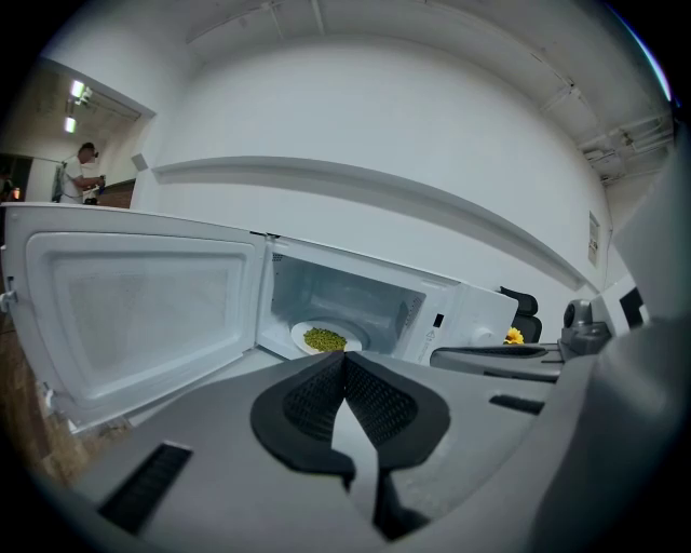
**Give me the depth of the surface at <325, 277>. I need it in millimetres. Reply in plain English.**
About 549 mm.

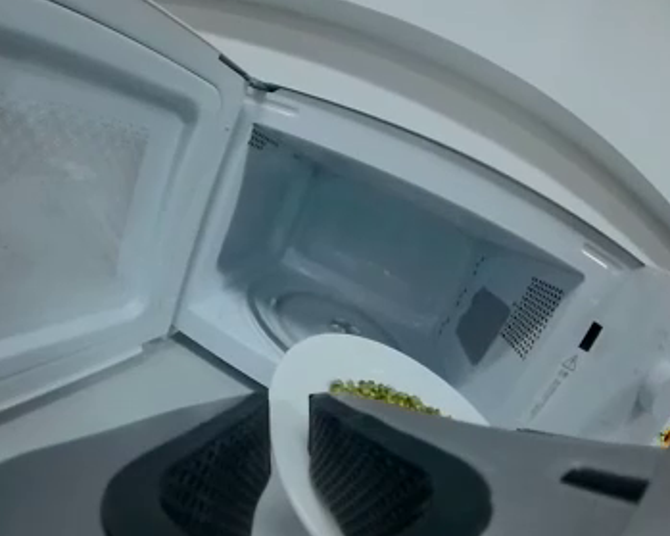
**Give me the depth of the surface at <123, 77>. I need it in millimetres. Reply in plain English.**
About 106 mm.

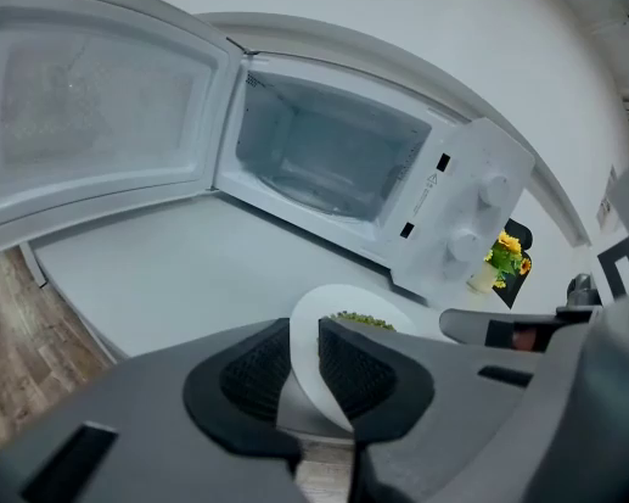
**Give me the depth of the surface at <225, 199>. I need it in millimetres. Reply in plain English.**
About 309 mm.

